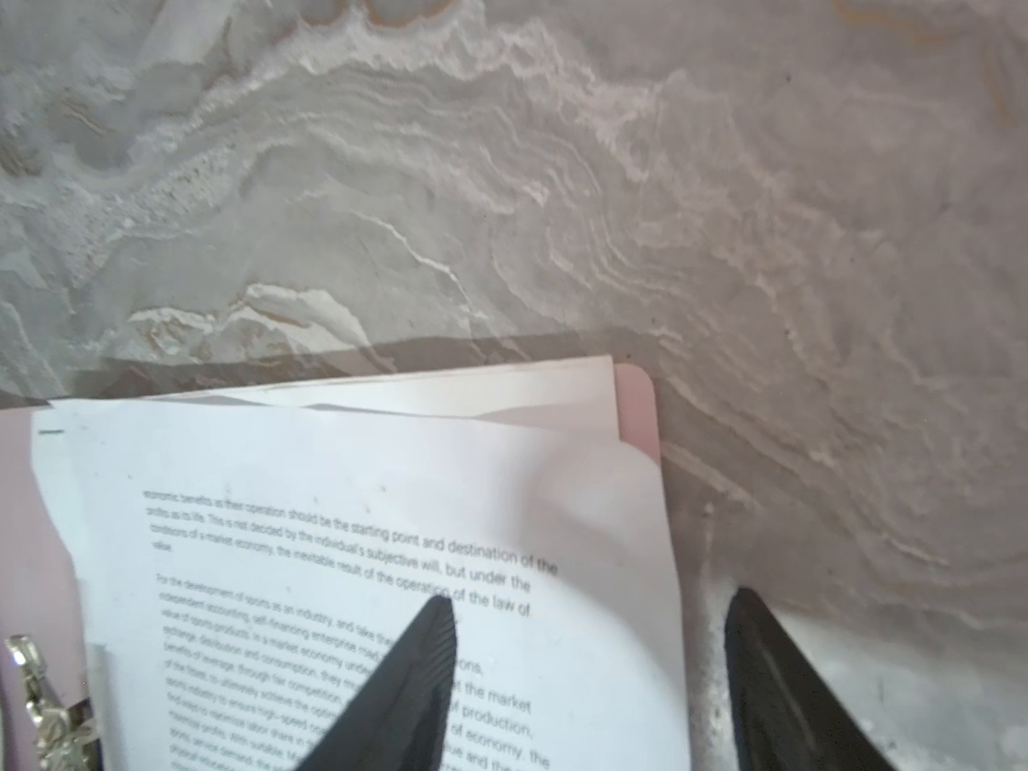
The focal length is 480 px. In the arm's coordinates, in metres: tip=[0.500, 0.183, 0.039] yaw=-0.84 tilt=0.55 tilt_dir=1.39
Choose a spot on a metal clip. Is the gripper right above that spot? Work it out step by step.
Metal clip: at (68, 737)
Where the gripper would land: (603, 574)
Offset right in the picture ≈ -0.196 m
Offset up in the picture ≈ -0.084 m
Picture right, in the arm's axes = (cos(yaw), sin(yaw)) = (cos(-0.84), sin(-0.84)) = (0.667, -0.745)
Picture up, in the arm's axes = (-sin(yaw), cos(yaw)) = (0.745, 0.667)
Move = offset right × picture right + offset up × picture up = -0.196 × (0.667, -0.745) + (-0.084) × (0.745, 0.667) = (-0.193, 0.090) m
Target = tip + move = (0.500, 0.183) + (-0.193, 0.090) = (0.307, 0.273) m
Distance to move = √((-0.193)² + 0.090²) = 0.213 m
Lined up (within 0.02 m)? 0.213 ≥ 0.02, so no
